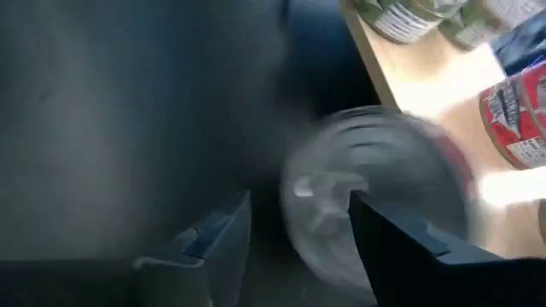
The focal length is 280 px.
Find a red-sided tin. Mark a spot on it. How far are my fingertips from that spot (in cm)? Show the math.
Where the fingertips would meet: at (305, 202), depth ≈ 10.9 cm
Red-sided tin: at (513, 103), depth ≈ 21.9 cm
Ahead = object depth - fingertip depth = 21.9 - 10.9 = 11.0 cm
Right of the fingertips ≈ 17.6 cm
Down from the fingertips ≈ -6.0 cm
Distance = sqrt(ahead^2 + right^2 + down^2) = sqrt(11.0^2 + 17.6^2 + (-6.0)^2) = 21.6 cm
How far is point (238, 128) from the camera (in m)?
0.18
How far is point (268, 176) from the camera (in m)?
0.18
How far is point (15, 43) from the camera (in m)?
0.14
